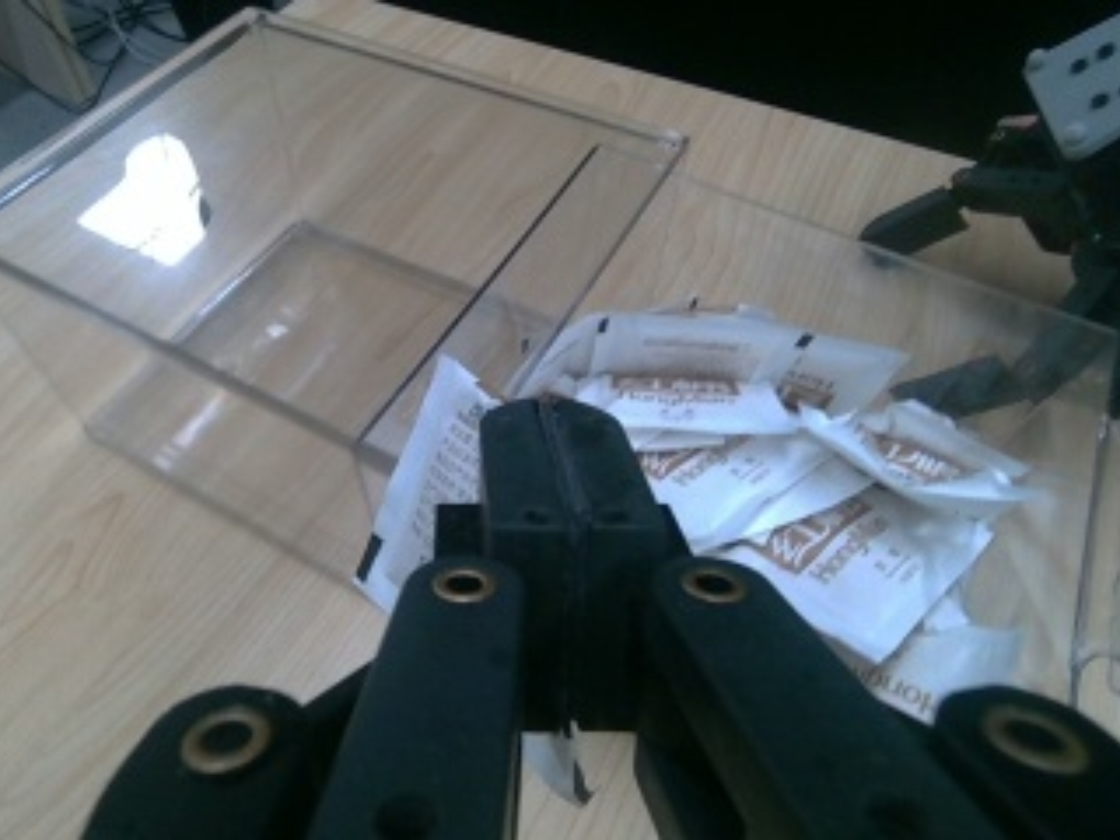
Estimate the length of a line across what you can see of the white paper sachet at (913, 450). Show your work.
Physical size: about 5.8 cm
Edges: (845, 416), (1017, 502)
Size in the image = sqrt((1017 - 845)^2 + (502 - 416)^2) = 192 px
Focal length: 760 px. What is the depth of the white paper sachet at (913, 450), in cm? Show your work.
Depth = focal length * physical size / size in the image = 760 * 5.8 / 192 = 23.0 cm
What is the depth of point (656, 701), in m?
0.076
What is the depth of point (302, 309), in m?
0.359
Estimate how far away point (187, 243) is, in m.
0.331
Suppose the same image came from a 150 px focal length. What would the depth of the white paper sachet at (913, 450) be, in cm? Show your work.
Depth = focal length * physical size / size in the image = 150 * 5.8 / 192 = 4.5 cm
